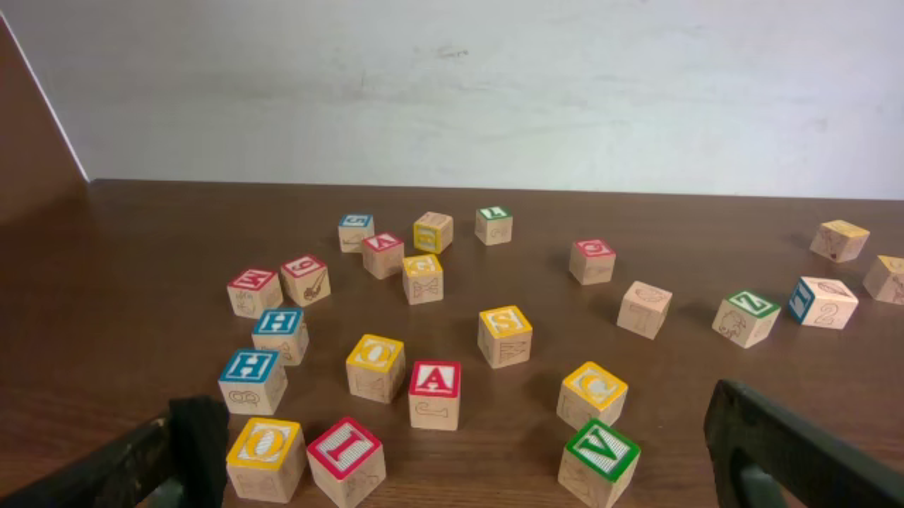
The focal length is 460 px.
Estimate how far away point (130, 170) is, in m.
0.64
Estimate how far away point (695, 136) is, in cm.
57.1
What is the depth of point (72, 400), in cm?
30.9
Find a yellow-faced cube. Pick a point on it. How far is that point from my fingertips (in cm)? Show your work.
Where the fingertips would meet: at (448, 417), depth ≈ 9.5 cm
Yellow-faced cube: at (375, 361), depth ≈ 30.0 cm
Forward = object depth - fingertip depth = 30.0 - 9.5 = 20.5 cm
Right of the fingertips ≈ -5.0 cm
Down from the fingertips ≈ 3.6 cm
Total distance = √(forward² + right² + down²) = √(20.5² + (-5.0)² + 3.6²) = 21.4 cm
